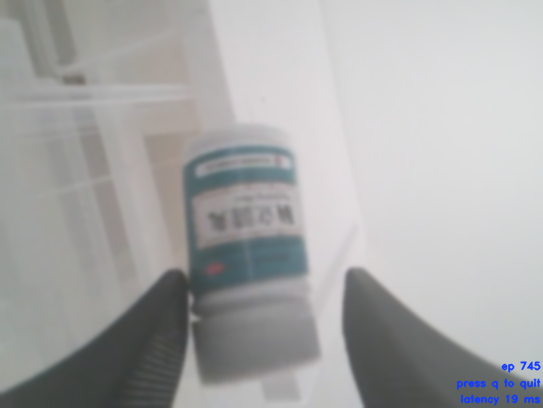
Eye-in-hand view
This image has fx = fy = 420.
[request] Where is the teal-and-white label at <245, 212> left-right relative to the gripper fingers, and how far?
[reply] Left by 0.6 cm
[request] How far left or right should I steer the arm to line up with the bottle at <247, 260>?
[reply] Left by 0.5 cm
